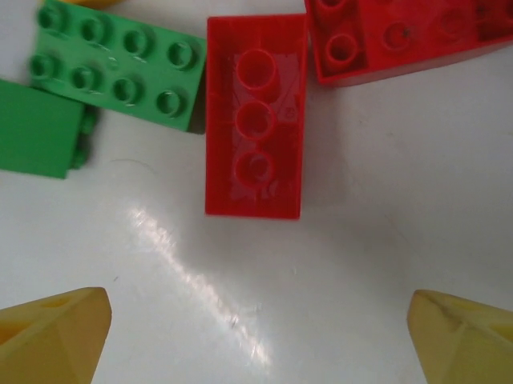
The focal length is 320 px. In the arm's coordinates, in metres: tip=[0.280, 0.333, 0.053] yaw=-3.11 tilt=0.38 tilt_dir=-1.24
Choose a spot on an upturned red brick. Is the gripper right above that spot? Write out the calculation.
Upturned red brick: pixel (254, 127)
Where the gripper would land: (269, 264)
Error right in the picture ≈ -0.003 m
Error up in the picture ≈ 0.053 m
Picture right, in the arm's axes = (cos(yaw), sin(yaw)) = (cos(-3.11), sin(-3.11)) = (-1.000, -0.032)
Picture up, in the arm's axes = (-sin(yaw), cos(yaw)) = (0.032, -1.000)
Move = error right × picture right + error up × picture up = -0.003 × (-1.000, -0.032) + 0.053 × (0.032, -1.000) = (0.005, -0.053) m
Goal = tip + move = (0.280, 0.333) + (0.005, -0.053) = (0.285, 0.280) m
Distance to move = √(0.005² + (-0.053)²) = 0.053 m
Lined up (within 0.02 m)? 0.053 ≥ 0.02, so no
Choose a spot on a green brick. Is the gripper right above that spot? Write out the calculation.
Green brick: pixel (121, 64)
Where the gripper would land: (269, 264)
Error right in the picture ≈ -0.051 m
Error up in the picture ≈ 0.076 m
Picture right, in the arm's axes = (cos(yaw), sin(yaw)) = (cos(-3.11), sin(-3.11)) = (-1.000, -0.032)
Picture up, in the arm's axes = (-sin(yaw), cos(yaw)) = (0.032, -1.000)
Move = error right × picture right + error up × picture up = -0.051 × (-1.000, -0.032) + 0.076 × (0.032, -1.000) = (0.053, -0.074) m
Goal = tip + move = (0.280, 0.333) + (0.053, -0.074) = (0.333, 0.259) m
Distance to move = √(0.053² + (-0.074)²) = 0.091 m
Lined up (within 0.02 m)? 0.091 ≥ 0.02, so no
